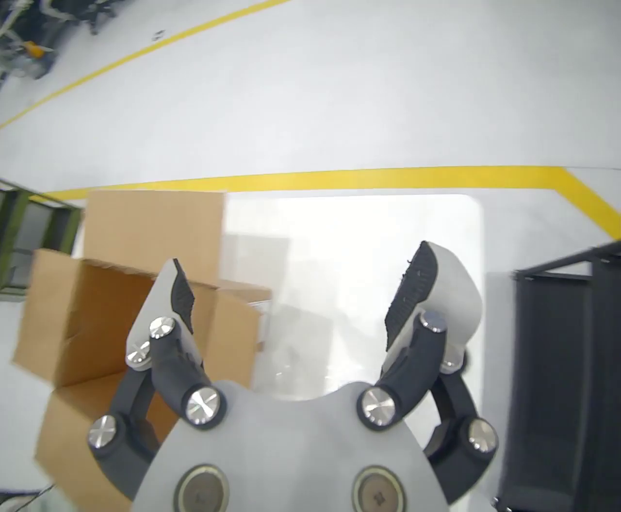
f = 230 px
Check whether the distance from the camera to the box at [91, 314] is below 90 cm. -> Yes
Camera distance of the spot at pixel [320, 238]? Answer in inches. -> Looks like 16.9 in.
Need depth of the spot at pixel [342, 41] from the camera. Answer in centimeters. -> Roughly 135.5 cm from the viewpoint.
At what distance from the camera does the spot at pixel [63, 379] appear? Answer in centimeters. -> 36.8 cm or so.
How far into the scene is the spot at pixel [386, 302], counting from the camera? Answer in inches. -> It's roughly 14.5 in from the lens.
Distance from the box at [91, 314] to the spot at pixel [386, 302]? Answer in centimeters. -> Straight line: 52.5 cm.
